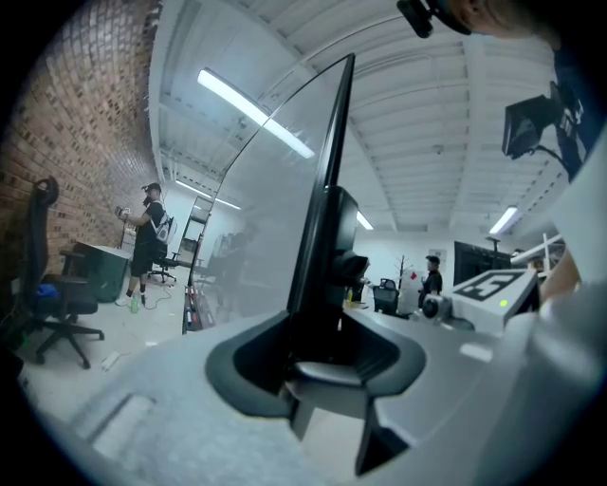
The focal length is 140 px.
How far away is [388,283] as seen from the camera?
66.47 inches

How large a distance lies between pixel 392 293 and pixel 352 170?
1851 mm

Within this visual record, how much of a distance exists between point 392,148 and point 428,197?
1.292 meters

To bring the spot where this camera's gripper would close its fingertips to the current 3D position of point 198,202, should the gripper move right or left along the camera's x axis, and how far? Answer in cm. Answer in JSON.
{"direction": "left", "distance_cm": 293.2}

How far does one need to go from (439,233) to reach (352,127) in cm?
297.9

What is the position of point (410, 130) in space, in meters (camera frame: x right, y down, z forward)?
(1.121, -1.210, 1.107)

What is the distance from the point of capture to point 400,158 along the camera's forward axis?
4.957 ft

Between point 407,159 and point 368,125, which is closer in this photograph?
point 368,125

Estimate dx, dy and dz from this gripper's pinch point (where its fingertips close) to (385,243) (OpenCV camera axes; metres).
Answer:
(1.917, -0.006, 3.129)

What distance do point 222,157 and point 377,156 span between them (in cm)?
260.3

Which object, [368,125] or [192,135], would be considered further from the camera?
[192,135]

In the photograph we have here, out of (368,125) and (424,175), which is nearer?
(368,125)

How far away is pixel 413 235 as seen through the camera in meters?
2.914

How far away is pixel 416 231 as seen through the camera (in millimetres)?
2896

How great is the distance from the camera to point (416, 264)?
2.630m

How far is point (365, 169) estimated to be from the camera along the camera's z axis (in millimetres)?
1736

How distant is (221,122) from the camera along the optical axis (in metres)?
1.470

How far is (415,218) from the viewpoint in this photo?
2.763 meters

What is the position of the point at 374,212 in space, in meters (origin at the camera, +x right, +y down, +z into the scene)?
(1.533, -0.674, 3.047)

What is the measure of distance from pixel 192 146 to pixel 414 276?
495.1cm

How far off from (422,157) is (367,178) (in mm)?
893

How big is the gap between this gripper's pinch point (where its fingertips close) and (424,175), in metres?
2.484

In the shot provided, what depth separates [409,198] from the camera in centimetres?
223.7

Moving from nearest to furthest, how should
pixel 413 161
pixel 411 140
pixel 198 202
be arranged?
pixel 411 140 → pixel 413 161 → pixel 198 202

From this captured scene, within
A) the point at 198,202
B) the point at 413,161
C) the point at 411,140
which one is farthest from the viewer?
the point at 198,202

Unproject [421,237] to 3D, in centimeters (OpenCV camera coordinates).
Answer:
(264.2, -8.7, 277.2)
